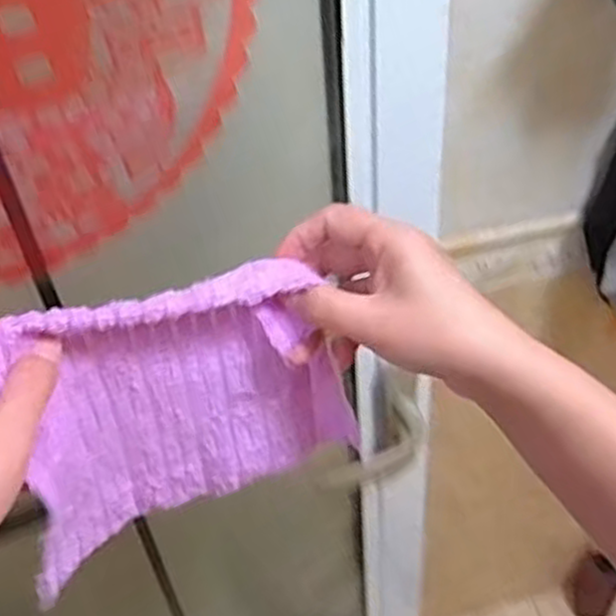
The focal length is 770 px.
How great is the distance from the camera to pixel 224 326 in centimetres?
41.8

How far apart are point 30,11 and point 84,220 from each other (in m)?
0.125

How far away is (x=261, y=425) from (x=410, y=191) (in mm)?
202

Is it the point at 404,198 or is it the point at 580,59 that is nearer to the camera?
the point at 404,198

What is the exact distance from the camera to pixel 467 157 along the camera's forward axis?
2.442ft

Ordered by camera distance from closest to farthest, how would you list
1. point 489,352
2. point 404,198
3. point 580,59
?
point 489,352
point 404,198
point 580,59

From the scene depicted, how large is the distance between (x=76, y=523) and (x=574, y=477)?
0.834 feet

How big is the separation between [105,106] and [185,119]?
1.81 inches

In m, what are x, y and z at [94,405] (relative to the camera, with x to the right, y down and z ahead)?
(-0.110, 0.049, 0.408)

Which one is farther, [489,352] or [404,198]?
[404,198]

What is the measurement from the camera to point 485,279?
2.817 feet

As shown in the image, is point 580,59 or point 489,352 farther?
point 580,59

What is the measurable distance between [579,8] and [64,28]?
0.491m

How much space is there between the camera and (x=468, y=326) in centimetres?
37.3

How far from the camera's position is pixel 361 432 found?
703 millimetres

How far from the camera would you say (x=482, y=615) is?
1.425 m

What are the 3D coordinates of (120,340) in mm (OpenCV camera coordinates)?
(-96, 15, 402)

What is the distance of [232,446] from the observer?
0.452 metres

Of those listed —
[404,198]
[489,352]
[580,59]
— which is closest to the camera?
[489,352]

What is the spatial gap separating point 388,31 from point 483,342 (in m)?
0.204

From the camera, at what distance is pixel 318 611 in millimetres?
1369

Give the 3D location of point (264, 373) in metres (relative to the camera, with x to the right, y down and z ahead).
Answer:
(-0.024, 0.035, 0.437)

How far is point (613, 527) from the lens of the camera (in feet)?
1.231
